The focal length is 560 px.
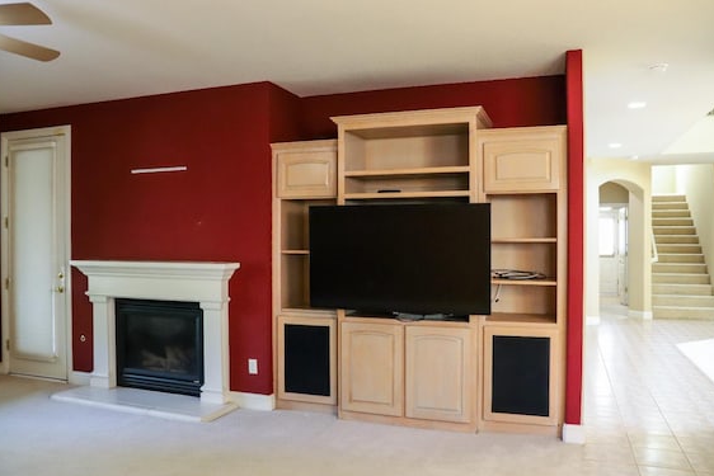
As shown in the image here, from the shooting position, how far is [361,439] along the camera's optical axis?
150 inches

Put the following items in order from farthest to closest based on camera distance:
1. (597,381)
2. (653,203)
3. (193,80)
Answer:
(653,203)
(597,381)
(193,80)

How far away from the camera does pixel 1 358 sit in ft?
18.4

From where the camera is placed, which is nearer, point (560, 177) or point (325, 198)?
point (560, 177)

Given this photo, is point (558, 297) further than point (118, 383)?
No

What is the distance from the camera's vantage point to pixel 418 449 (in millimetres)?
3639

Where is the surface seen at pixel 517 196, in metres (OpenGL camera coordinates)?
(1.23, 0.32, -4.30)

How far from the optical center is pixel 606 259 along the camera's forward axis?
12765mm

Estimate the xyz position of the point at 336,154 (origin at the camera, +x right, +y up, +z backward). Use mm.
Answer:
(-163, 650, -4326)

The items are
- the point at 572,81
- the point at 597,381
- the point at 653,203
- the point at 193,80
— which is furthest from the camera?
the point at 653,203

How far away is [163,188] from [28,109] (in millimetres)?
1789

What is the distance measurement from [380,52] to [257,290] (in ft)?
6.77

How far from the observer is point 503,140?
3.92 meters

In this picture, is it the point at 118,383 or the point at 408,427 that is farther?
the point at 118,383

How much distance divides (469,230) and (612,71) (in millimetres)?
1687

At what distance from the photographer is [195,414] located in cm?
421

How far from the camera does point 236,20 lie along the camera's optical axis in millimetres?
3198

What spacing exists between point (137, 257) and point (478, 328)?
10.0ft

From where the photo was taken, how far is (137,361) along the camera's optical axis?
4950 millimetres

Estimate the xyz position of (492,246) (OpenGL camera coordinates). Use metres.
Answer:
(1.07, -0.07, -4.43)

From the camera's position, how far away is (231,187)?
15.1 ft

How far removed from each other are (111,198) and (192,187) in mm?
936

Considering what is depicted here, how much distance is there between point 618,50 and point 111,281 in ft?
14.3
